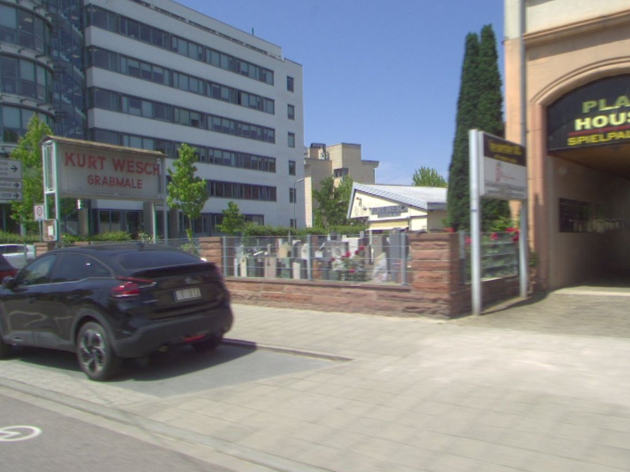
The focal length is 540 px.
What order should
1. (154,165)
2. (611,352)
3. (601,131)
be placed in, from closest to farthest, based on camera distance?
1. (611,352)
2. (601,131)
3. (154,165)

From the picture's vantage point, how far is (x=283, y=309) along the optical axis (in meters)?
10.5

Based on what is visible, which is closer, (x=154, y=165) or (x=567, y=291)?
(x=567, y=291)

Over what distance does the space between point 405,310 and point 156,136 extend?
4349 centimetres

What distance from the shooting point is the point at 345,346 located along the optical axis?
23.5ft

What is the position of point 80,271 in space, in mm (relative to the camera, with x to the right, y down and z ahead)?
(-2878, 432, 6903)

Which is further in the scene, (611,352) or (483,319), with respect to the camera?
(483,319)

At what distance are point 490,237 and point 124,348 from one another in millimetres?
7095

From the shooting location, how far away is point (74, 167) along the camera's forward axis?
723 inches

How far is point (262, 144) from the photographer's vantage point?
5887cm

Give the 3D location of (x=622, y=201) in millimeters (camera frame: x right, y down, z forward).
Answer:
(9182, -991, 15247)

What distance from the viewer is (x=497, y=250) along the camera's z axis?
1033 cm

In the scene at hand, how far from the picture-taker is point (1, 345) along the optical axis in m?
7.94

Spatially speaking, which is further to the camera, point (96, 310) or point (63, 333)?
point (63, 333)

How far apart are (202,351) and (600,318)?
234 inches

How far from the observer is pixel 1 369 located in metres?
7.40

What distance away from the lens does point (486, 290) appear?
9.22 metres

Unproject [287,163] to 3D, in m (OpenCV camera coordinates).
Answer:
(-3.03, -8.02, 61.89)

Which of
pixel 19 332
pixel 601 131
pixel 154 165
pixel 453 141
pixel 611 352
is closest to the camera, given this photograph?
pixel 611 352

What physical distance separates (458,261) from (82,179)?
47.4 ft

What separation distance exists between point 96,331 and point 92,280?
2.01 feet

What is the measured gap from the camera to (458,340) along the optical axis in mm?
6933

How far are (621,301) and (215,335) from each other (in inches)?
275
